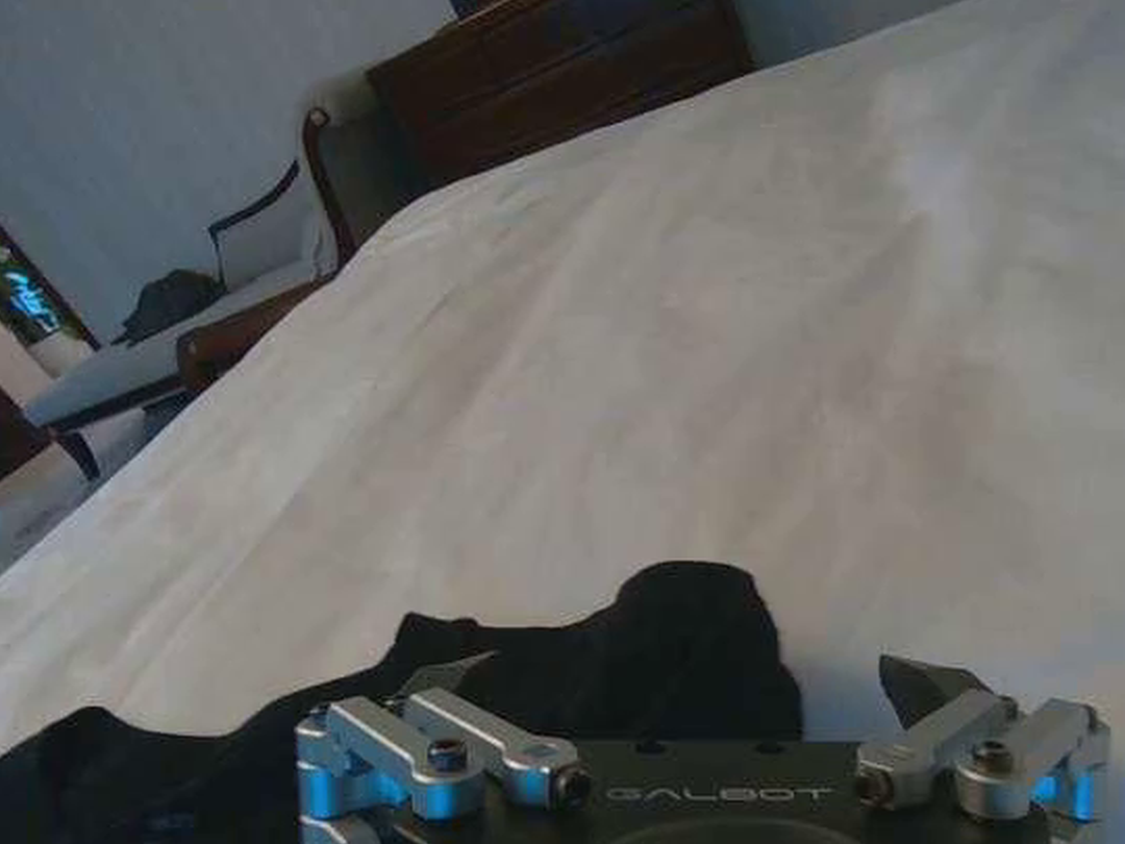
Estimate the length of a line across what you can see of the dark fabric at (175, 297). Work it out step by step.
True size: about 38.5 cm
Endpoints: (126, 320), (212, 280)
Size in pixels = sqrt((212 - 126)^2 + (320 - 280)^2) = 95 px
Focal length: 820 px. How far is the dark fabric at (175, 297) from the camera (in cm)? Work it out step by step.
Distance from the camera = focal length * true size / size in pixels = 820 * 38.5 / 95 = 332.3 cm
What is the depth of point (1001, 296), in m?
0.348
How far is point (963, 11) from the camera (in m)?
1.012
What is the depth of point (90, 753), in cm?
32.6
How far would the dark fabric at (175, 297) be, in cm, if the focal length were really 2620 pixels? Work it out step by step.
Distance from the camera = focal length * true size / size in pixels = 2620 * 38.5 / 95 = 1061.8 cm
